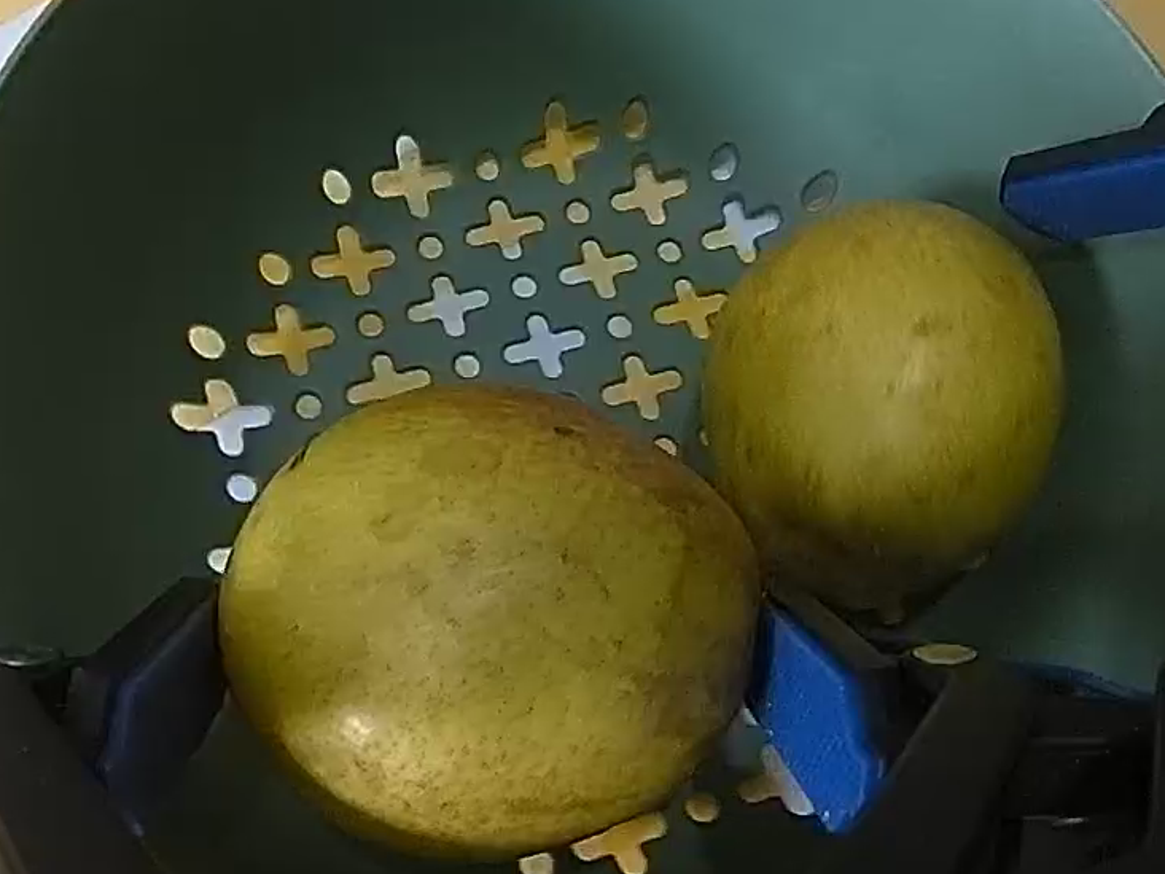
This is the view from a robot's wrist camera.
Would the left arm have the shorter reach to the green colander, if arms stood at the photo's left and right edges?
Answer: yes
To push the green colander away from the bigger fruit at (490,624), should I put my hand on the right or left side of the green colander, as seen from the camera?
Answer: right
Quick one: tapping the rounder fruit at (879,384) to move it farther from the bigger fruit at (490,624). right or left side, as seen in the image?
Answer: left
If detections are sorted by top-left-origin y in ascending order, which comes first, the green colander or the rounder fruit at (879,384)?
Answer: the green colander
